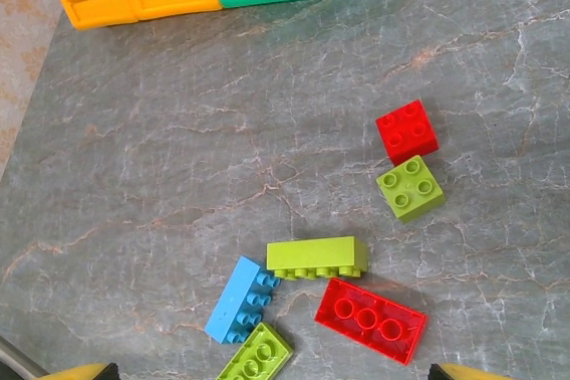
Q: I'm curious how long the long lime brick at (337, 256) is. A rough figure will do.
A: 3 inches.
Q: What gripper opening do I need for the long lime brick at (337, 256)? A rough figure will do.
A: 1 inch.
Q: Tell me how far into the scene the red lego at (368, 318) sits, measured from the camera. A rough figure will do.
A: 10 inches.
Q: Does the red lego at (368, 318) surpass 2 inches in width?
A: No.
